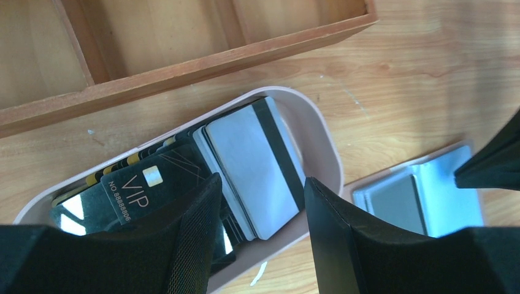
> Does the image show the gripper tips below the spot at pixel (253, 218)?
No.
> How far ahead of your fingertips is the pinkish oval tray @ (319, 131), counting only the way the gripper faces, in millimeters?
Around 44 mm forward.
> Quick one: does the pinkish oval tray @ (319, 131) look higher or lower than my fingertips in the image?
In the image, the pinkish oval tray @ (319, 131) appears higher than the fingertips.
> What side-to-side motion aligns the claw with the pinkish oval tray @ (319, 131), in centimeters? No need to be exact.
4 cm to the right, approximately.
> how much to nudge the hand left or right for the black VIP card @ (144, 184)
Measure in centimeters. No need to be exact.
It's 7 cm to the left.
